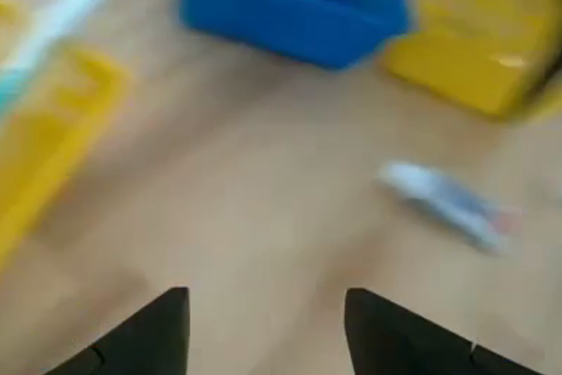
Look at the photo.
If the white toothpaste tube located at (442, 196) slid sideways at a constant speed, which way, left or right, would get it out of the photo sooner?
Answer:
right
Suppose the white toothpaste tube were carried across to the other side of the gripper. Would the gripper then be to the right of it, as the camera sees it?
Answer:
yes
